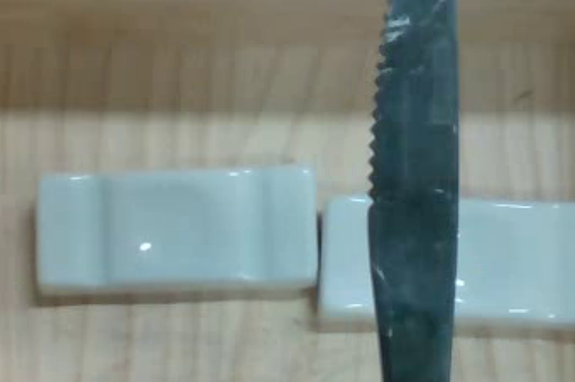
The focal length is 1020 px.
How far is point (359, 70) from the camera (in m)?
0.409
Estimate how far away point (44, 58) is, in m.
0.419
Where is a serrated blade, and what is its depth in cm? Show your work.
Position in the image: (415, 132)
Edge pixels: (374, 201), (457, 201)
Apparent span = 457 - 374 = 83 px
Physical span ~ 1.4 cm
Depth = focal length * physical span / apparent span = 1020 * 1.4 / 83 = 17.2 cm
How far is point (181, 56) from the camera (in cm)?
41.4
